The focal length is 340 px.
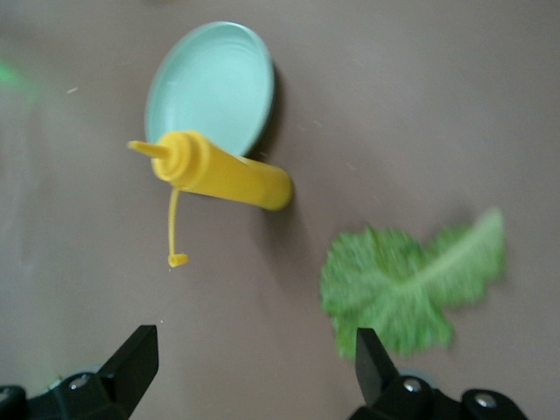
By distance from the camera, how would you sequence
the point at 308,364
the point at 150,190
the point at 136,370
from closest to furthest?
the point at 136,370 → the point at 308,364 → the point at 150,190

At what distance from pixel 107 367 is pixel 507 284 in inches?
10.80

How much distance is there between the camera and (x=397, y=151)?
0.312 metres

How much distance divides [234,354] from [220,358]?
0.021 m

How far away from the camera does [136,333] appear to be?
13.7 centimetres

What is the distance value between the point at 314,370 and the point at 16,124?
79.5cm

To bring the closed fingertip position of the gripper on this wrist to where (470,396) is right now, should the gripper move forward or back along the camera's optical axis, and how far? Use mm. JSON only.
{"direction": "back", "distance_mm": 67}

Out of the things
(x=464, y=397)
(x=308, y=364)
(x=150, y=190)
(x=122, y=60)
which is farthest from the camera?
(x=122, y=60)

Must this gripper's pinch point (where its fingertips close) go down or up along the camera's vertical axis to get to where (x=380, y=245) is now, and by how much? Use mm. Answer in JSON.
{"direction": "up", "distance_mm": 29}

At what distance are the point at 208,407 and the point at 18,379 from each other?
446 mm

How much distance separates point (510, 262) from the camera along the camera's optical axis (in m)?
0.259

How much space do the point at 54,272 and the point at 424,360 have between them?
597 millimetres

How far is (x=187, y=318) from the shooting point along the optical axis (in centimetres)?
41.9

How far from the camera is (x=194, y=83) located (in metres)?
0.450

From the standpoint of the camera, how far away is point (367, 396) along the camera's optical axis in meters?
0.127

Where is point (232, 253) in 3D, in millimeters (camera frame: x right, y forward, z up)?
(-58, 395, -49)

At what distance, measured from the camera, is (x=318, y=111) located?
0.357m

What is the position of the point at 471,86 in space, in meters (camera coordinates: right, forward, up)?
(0.161, 0.286, 0.107)

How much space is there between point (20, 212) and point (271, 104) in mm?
593

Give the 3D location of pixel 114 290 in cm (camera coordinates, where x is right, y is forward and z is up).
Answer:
(-24.9, 49.8, -11.6)

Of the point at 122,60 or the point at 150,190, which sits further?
the point at 122,60

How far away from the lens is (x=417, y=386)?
0.332 feet

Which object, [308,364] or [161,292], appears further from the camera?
[161,292]

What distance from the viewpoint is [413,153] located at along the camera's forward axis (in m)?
0.304

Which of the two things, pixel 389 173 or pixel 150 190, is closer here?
pixel 389 173

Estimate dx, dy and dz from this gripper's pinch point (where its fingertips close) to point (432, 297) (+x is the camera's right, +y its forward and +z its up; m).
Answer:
(0.130, 0.104, -0.008)

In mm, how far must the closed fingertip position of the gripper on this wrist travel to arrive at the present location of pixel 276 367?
213
